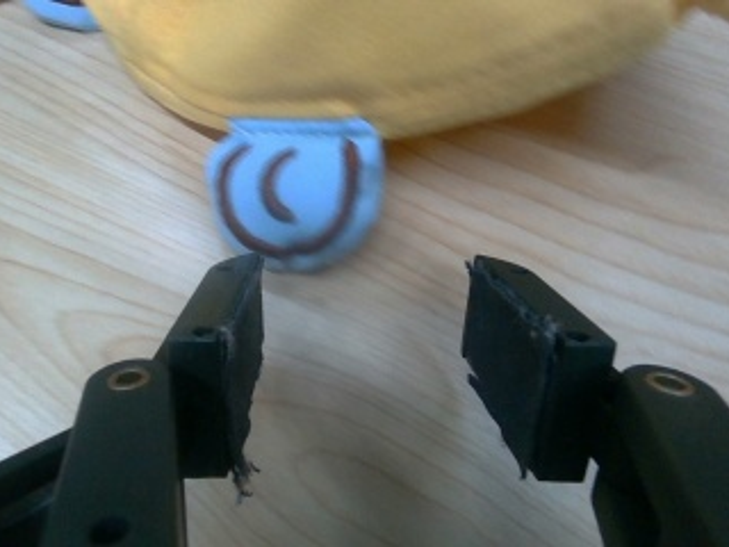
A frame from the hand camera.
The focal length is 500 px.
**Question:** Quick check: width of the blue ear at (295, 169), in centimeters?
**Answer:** It measures about 4.1 cm.

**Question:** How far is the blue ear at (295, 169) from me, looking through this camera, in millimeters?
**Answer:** Maybe 116 mm.

